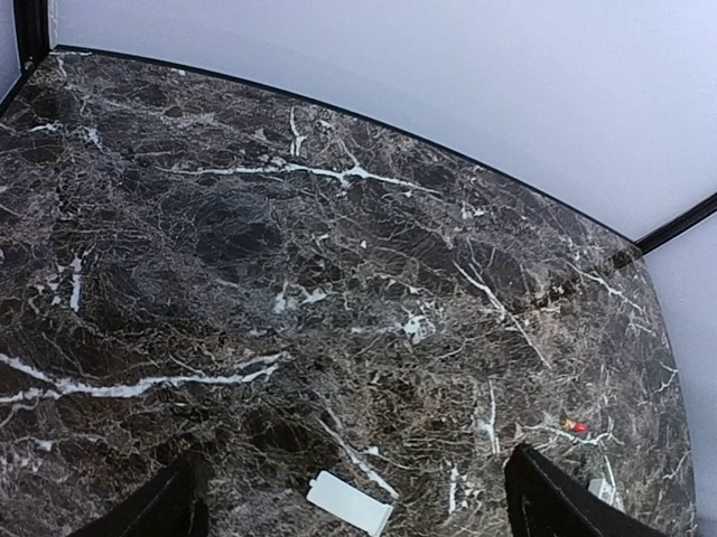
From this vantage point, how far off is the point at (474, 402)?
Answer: 0.316m
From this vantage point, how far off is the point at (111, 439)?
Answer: 0.186m
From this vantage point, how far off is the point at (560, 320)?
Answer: 0.431m
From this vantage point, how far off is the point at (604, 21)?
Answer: 0.310m
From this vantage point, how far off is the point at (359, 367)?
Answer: 0.284m
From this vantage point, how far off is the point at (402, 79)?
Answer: 0.400m
